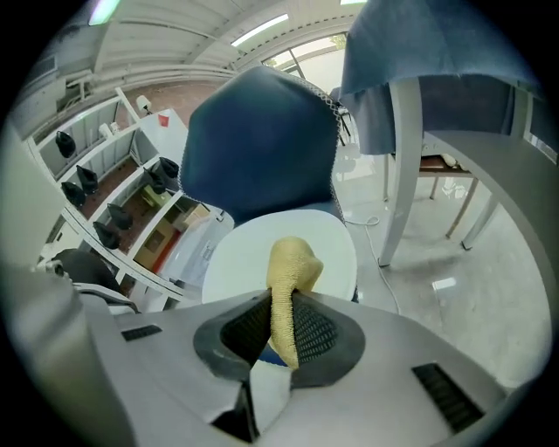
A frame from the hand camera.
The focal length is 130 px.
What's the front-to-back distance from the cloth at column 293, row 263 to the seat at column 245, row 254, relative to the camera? around 24.9 centimetres
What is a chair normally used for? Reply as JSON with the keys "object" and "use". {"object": "chair", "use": "sitting on"}
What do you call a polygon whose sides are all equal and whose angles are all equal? A regular polygon
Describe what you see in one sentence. A gripper holds a yellowish knitted or woven item in front of a chair with a pale seat and dark blue fabric over its back.
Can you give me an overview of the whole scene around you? You are in a bright indoor space with a shiny pale floor and long lights on the ceiling. White shelves holding several black objects stand on the left, a chair with blue fabric over its back is in the middle, and more furniture draped in blue fabric is on the right. Your gripper is in the foreground, with a soft yellowish item between its fingers.
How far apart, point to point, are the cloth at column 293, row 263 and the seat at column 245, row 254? around 27.7 centimetres
